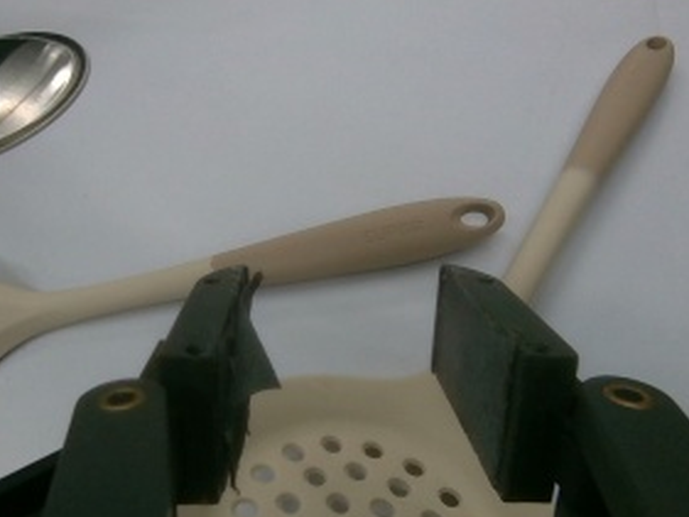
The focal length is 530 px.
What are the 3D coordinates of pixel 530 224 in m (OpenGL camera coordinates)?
(0.075, 0.014, -0.224)

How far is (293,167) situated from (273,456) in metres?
0.15

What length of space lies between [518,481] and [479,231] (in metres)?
0.14

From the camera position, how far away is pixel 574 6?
32.7 cm

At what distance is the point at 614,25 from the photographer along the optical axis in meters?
0.31

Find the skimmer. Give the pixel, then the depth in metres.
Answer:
[354,469], 0.154 metres

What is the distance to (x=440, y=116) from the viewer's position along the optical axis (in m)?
0.27

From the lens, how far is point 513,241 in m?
0.22

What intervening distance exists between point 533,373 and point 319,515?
0.09 metres

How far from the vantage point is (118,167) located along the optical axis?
0.890 ft

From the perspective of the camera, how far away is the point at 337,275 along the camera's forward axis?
212mm

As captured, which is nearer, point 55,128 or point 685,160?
point 685,160

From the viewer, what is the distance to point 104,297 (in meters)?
0.21

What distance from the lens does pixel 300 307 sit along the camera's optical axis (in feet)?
0.68

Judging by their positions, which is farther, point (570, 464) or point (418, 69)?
point (418, 69)

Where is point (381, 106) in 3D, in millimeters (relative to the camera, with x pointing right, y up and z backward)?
(18, 79, -284)

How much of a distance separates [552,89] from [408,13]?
0.369 feet

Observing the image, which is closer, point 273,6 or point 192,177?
point 192,177
